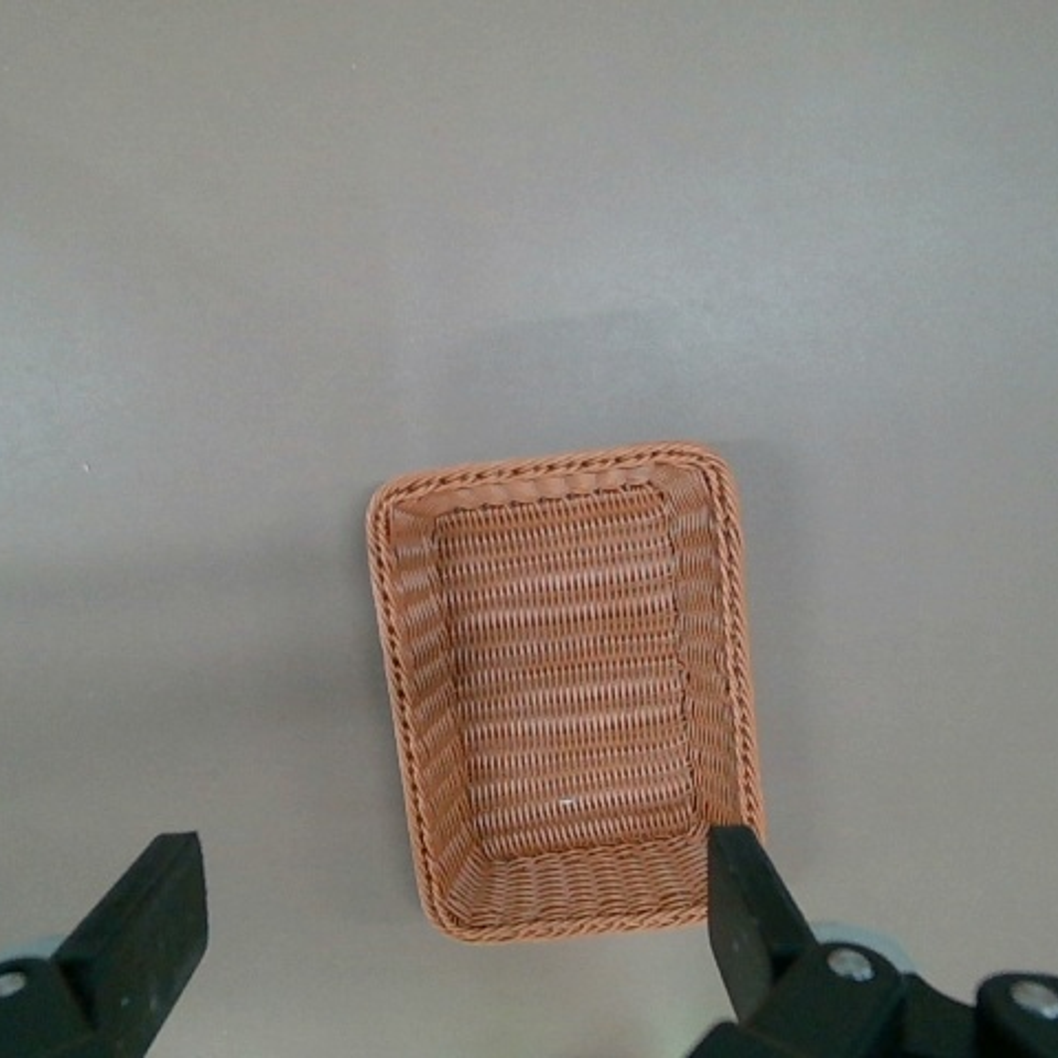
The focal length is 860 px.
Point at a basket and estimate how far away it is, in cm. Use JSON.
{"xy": [560, 596], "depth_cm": 62.5}
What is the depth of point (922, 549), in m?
0.611
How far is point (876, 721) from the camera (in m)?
0.631
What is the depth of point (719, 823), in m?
0.619
